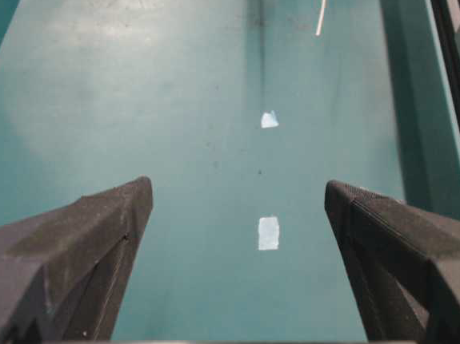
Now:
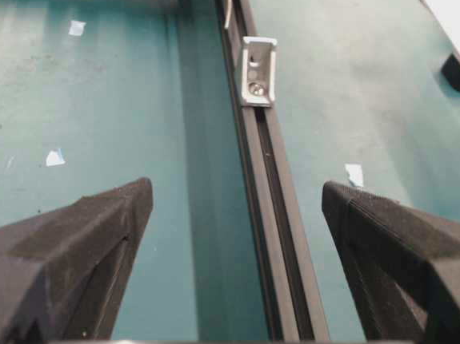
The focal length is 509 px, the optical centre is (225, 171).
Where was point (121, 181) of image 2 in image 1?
[332, 146]
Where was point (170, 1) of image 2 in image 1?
out of view
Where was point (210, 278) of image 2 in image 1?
hidden
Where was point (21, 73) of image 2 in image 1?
[229, 32]
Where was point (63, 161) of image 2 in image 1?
[276, 123]
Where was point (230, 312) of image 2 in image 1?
hidden
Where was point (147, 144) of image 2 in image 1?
[355, 108]
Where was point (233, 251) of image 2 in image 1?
hidden
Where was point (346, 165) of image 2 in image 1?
out of view
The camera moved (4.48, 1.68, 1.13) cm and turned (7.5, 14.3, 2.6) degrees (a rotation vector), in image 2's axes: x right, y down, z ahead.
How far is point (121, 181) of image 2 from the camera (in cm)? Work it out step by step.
Match in image 1: (332, 146)
Lens distortion: small
With the camera's turn undone = (332, 146) rotated by (-7.5, -14.3, -2.6) degrees = (204, 211)
Shift in x = 204 - 121 = 83 px
Pixels from centre = 204 - 225 = -21 px
Depth = (focal length * move right - pixels from centre * move ahead) / shift = (509 * 4.48 - (-21) * 1.13) / 83 = (2280.32 - (-23.73)) / 83 = 2304.05 / 83 = 27.8 cm
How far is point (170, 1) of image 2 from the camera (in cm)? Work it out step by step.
Match in image 1: out of view, so can't triangulate
Estimated depth ≈ 40.8 cm
